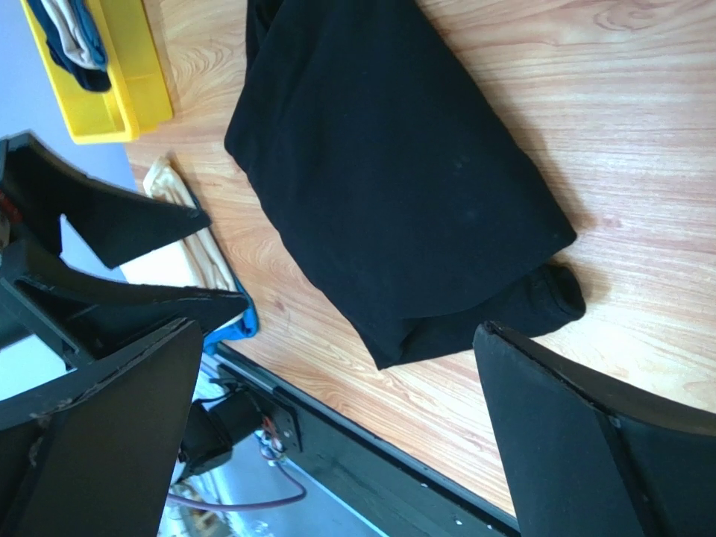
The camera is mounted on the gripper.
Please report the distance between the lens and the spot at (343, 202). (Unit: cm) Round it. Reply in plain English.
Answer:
From where the picture was taken, the spot at (343, 202) is about 35 cm away.
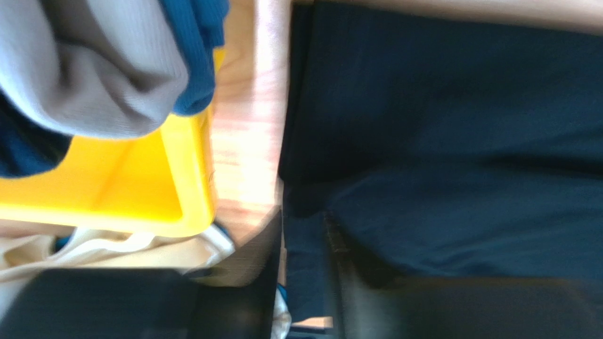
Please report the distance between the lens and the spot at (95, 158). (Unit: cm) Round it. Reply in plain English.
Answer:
From where the picture was taken, the spot at (95, 158) is about 14 cm away.
